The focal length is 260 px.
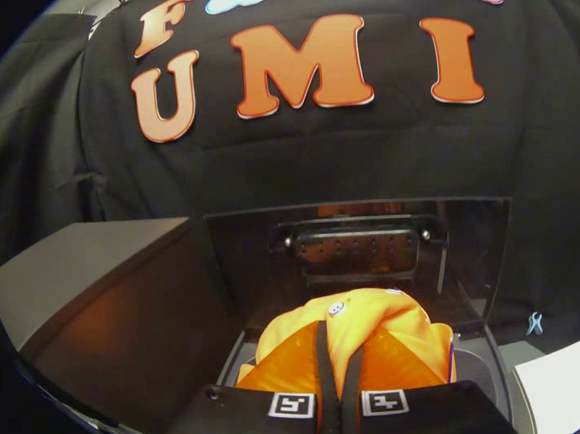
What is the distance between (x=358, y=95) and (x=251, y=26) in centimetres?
42.2

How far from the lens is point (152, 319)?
251 millimetres

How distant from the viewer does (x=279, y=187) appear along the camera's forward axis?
73.7 cm

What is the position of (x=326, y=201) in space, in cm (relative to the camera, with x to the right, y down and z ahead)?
(10.1, -5.0, 72.1)

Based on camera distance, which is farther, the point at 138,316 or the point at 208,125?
the point at 208,125

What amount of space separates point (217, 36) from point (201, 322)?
845 mm

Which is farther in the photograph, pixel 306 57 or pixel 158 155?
pixel 158 155

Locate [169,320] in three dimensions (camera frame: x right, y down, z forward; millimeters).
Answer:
(-158, 146, 276)

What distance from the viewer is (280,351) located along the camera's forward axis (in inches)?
4.15

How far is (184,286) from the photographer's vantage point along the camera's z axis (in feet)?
1.058

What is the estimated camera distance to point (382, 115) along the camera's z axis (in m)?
0.592

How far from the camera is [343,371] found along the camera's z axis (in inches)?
3.41

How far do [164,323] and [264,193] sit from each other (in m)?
0.546

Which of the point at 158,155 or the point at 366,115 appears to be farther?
the point at 158,155

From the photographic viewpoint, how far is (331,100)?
0.603m

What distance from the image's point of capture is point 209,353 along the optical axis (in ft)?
1.050

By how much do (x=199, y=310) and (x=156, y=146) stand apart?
704 millimetres

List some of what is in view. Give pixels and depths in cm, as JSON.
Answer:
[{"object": "washing machine", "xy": [496, 367], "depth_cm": 20.5}]
